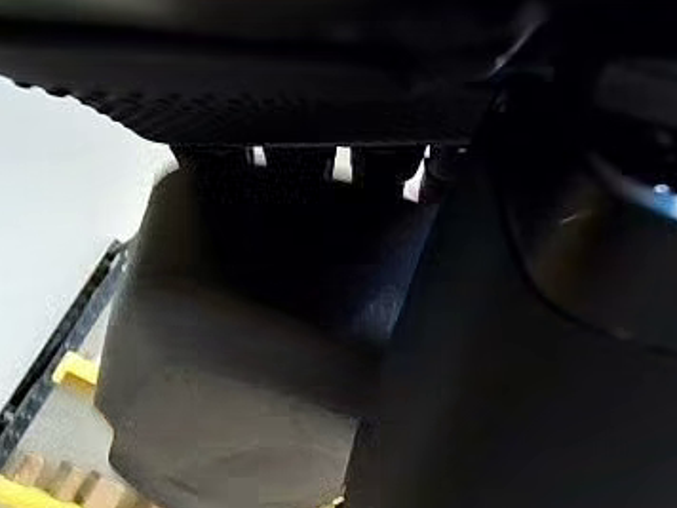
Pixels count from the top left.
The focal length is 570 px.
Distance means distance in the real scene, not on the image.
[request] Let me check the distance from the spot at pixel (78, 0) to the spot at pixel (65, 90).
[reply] 1.4 cm
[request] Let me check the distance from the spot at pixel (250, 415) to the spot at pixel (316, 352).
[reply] 1.6 cm
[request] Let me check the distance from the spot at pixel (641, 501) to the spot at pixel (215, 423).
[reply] 5.8 cm
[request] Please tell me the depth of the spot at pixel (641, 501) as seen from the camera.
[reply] 6.2 cm
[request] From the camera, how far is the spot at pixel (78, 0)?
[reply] 5.0 cm
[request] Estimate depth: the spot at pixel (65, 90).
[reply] 6.1 cm
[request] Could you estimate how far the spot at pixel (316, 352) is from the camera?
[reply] 8.0 cm
